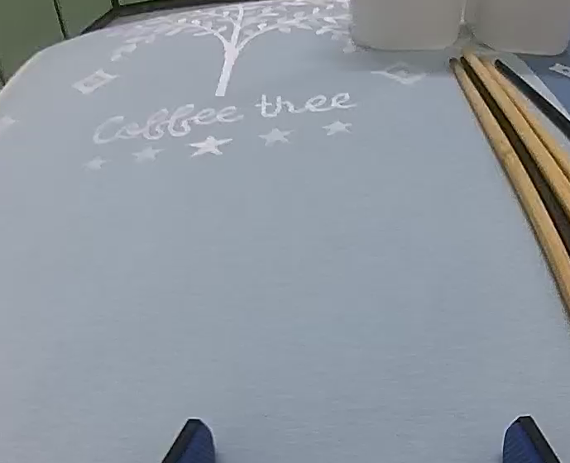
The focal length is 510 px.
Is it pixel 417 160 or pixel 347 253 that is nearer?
pixel 347 253

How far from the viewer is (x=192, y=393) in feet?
0.44

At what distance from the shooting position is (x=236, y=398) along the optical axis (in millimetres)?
132

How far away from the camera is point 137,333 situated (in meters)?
0.15

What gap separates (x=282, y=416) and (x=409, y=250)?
7.1 centimetres

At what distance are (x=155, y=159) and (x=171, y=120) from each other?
0.03 m

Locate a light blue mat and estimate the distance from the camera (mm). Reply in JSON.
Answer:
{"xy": [192, 307], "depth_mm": 157}

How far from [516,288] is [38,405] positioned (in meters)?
0.15

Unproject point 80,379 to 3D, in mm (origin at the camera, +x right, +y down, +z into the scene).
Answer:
(-64, 43, 142)

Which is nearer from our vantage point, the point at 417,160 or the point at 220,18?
the point at 417,160

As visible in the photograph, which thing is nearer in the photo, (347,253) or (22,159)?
(347,253)

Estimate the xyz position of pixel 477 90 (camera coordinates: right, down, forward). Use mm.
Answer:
(94, -73, 235)

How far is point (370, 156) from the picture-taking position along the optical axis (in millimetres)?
205

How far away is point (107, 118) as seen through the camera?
259mm

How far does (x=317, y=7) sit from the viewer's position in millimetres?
348

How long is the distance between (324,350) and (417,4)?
0.21 metres

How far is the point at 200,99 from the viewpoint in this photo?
258 mm

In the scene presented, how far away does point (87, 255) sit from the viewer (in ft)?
0.60
